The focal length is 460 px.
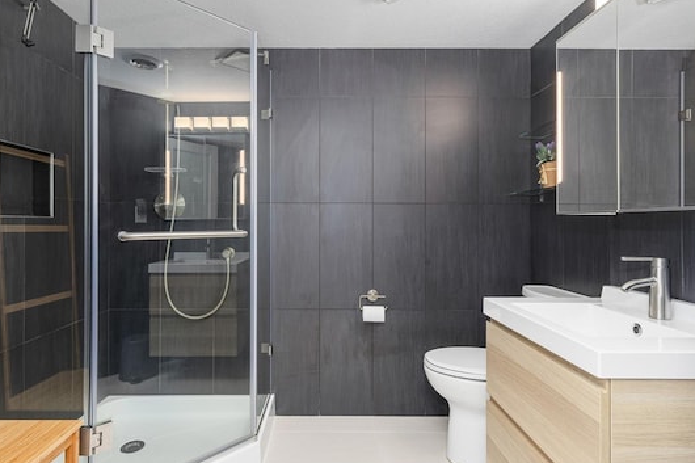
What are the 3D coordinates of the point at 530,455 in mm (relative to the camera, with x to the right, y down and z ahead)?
(614, 754, 1577)

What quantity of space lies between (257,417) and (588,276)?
1.78 metres

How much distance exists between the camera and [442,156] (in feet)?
9.13

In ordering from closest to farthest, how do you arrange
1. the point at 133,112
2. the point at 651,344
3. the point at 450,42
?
the point at 651,344 < the point at 133,112 < the point at 450,42

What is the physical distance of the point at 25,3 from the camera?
1620mm

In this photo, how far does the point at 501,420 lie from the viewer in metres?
1.85

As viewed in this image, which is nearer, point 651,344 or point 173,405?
point 651,344

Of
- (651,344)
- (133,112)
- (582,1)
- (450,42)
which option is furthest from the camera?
(450,42)

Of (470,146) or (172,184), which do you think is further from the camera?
(470,146)

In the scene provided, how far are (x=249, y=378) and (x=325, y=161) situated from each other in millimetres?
1301

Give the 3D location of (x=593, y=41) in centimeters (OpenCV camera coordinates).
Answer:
(99, -77, 187)

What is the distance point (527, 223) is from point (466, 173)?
480 mm

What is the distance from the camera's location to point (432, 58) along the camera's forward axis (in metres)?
2.76

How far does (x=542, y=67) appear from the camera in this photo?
2.63m

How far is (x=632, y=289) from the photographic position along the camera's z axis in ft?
5.64

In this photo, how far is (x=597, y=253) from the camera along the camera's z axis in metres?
2.14

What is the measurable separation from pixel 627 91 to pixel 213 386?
206 centimetres

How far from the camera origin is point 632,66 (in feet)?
5.34

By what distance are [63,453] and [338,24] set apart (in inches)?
90.0

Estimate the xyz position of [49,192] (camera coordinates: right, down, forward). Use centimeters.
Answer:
(-111, -15, 166)

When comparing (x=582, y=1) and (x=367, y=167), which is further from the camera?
(x=367, y=167)

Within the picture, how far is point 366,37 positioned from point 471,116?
786mm

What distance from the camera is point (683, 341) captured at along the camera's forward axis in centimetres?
135
